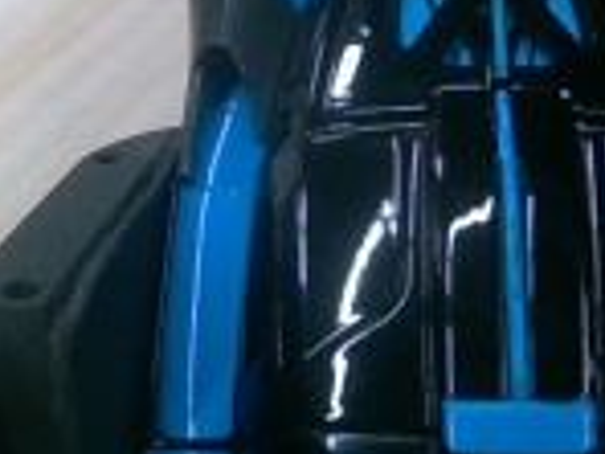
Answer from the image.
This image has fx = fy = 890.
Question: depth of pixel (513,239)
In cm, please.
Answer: Approximately 7.5 cm.

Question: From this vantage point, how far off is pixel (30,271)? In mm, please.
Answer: I'd say 68 mm.

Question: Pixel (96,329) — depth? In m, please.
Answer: Pixel (96,329) sits about 0.070 m away.

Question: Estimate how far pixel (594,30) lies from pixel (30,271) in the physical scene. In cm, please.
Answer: Around 5.4 cm.

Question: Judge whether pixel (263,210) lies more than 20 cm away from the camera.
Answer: No.

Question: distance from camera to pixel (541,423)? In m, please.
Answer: I'd say 0.072 m.

